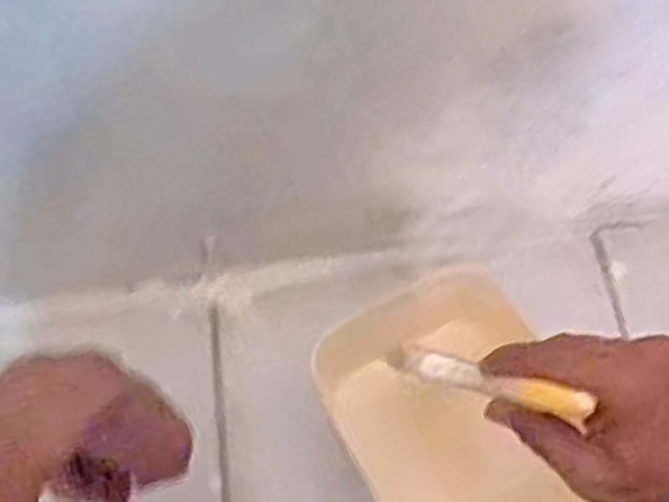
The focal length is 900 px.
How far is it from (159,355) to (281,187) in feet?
0.533

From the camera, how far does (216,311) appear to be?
655 mm

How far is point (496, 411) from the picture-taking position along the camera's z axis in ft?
1.463

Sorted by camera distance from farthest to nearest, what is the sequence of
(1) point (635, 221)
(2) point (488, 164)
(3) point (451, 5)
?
(1) point (635, 221)
(2) point (488, 164)
(3) point (451, 5)

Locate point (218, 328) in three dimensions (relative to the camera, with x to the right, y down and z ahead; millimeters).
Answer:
(-84, 56, 652)

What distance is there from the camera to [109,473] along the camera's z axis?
49.0 cm

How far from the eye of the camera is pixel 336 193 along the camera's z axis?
1.957 feet

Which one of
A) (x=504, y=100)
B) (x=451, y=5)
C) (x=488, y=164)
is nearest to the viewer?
(x=451, y=5)

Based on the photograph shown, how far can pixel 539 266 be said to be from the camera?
664 millimetres

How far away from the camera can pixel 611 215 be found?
0.646 meters

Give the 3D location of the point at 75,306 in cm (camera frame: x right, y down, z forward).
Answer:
(-18.6, 4.0, 65.1)

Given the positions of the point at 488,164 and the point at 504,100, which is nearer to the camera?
the point at 504,100

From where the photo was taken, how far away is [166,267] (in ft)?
2.127

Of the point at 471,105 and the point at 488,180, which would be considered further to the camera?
the point at 488,180

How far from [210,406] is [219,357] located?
36 mm

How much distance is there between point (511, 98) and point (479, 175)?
0.248ft

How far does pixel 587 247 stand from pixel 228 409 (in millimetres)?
284

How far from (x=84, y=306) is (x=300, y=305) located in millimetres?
157

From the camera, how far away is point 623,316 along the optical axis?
0.646 metres

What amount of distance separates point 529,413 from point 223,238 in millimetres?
284

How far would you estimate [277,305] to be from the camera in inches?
25.57

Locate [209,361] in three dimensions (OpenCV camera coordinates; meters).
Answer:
(-0.090, 0.080, 0.647)

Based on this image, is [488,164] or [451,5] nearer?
[451,5]
